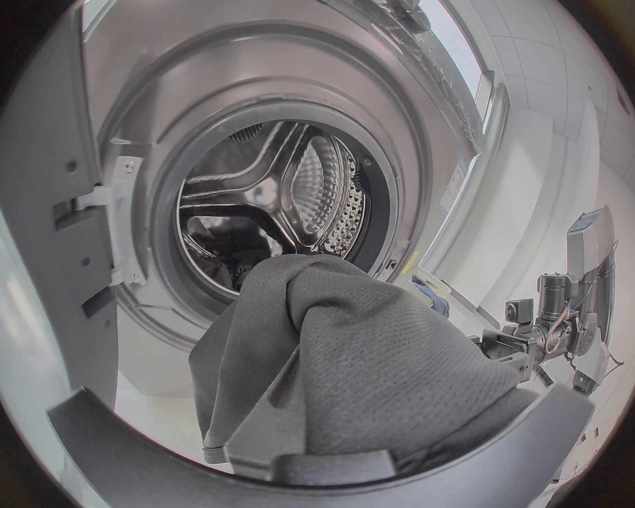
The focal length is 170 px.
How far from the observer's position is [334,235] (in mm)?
558

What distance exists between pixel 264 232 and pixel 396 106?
0.43m

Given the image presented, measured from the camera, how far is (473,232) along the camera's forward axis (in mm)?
1577

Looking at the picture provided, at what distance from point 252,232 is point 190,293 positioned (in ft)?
1.06

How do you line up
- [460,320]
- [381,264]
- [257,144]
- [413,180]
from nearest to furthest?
1. [413,180]
2. [381,264]
3. [257,144]
4. [460,320]

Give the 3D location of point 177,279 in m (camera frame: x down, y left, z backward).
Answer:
(0.028, 0.150, -0.154)

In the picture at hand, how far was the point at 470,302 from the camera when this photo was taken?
1.67 metres

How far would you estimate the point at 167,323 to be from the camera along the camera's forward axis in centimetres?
17.8

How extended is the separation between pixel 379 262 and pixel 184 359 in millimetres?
368

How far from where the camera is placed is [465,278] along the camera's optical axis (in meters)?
1.70

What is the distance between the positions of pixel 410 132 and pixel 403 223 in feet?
0.47

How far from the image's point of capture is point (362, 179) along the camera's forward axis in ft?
0.81

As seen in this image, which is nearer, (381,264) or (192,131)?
(192,131)

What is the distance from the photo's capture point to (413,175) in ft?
0.71

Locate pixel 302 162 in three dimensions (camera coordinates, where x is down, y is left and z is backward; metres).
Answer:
(-0.246, 0.039, -0.433)

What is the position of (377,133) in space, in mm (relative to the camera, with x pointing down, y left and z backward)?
(-134, -68, -162)

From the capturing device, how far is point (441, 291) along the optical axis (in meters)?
0.80

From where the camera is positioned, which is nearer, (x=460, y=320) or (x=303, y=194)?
(x=303, y=194)

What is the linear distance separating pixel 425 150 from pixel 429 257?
6.619 feet

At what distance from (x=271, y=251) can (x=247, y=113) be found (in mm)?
451

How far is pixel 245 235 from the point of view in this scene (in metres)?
0.47

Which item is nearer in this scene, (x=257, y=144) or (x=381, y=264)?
(x=381, y=264)

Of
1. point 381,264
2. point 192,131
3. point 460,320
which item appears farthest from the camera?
point 460,320
